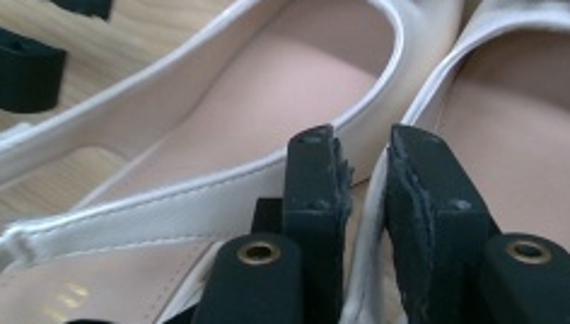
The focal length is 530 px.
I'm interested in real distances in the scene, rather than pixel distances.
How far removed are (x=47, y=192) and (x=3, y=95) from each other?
0.264 feet

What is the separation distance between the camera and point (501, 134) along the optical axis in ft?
0.535

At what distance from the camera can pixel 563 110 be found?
0.517 ft

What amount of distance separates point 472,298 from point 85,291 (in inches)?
6.26

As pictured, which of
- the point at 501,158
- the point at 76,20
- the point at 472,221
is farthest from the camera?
the point at 76,20

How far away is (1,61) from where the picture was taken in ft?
0.468

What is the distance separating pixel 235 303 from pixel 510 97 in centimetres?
13.5

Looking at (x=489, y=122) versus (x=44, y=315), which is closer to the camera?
(x=489, y=122)

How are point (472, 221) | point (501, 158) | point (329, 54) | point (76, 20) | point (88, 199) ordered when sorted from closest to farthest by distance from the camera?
point (472, 221), point (501, 158), point (329, 54), point (88, 199), point (76, 20)

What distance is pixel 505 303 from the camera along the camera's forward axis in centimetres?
6.2

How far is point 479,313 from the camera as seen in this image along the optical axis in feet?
0.233

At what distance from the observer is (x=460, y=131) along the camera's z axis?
6.61 inches

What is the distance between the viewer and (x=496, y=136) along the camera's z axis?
0.163 m

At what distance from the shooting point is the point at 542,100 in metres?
0.161

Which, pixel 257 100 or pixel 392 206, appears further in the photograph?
pixel 257 100

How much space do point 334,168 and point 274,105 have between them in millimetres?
106

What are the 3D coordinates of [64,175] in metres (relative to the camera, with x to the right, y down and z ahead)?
(-0.090, 0.005, 0.221)

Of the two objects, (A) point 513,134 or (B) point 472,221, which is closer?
(B) point 472,221

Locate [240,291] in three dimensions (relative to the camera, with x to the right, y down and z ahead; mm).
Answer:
(-5, 15, 64)

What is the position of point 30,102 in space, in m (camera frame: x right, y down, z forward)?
(-0.071, -0.017, 0.151)

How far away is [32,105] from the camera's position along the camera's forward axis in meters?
0.152
